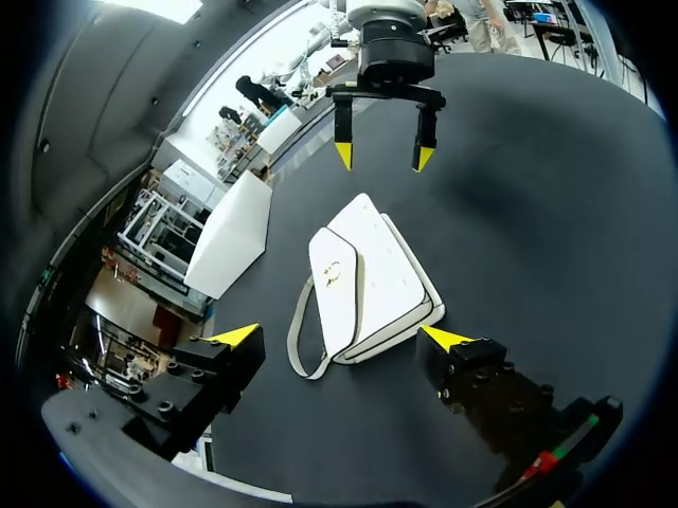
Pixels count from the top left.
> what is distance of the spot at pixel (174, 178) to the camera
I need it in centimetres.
372.1 cm
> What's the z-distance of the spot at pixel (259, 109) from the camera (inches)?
159.6 in
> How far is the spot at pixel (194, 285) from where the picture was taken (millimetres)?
643 mm
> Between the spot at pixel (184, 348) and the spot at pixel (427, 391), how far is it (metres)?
0.219 m
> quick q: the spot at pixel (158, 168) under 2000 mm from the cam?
no
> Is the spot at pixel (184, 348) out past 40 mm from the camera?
yes
